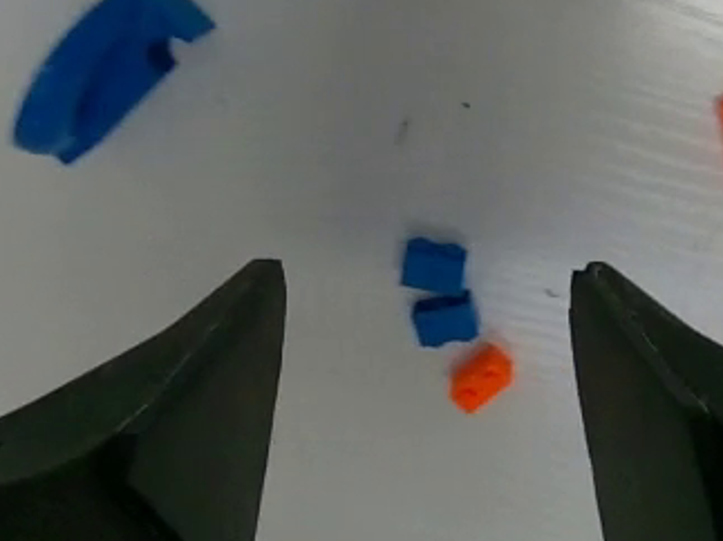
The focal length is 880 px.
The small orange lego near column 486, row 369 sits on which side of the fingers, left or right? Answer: Right.
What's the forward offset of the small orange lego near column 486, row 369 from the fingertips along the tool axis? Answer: Approximately 0.025 metres.
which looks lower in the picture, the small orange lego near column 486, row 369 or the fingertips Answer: The small orange lego near column 486, row 369.
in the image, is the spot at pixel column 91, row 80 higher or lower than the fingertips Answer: Higher.
